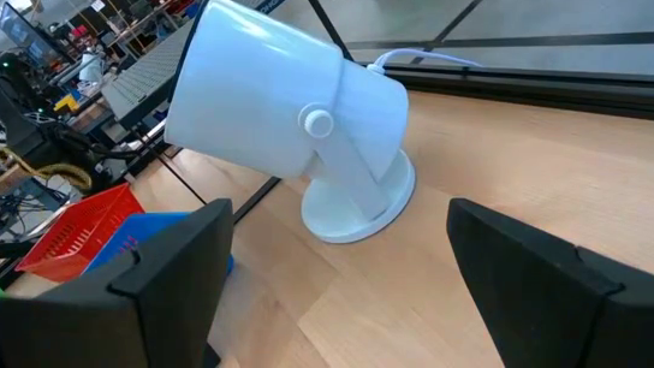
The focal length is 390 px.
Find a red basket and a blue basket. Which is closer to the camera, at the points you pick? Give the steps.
Red basket: pixel (47, 261), depth ≈ 46.9 cm
Blue basket: pixel (143, 224), depth ≈ 41.8 cm
Depths: 41.8 < 46.9
Closer: blue basket
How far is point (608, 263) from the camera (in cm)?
6.7
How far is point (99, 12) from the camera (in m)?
3.93
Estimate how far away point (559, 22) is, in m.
1.70
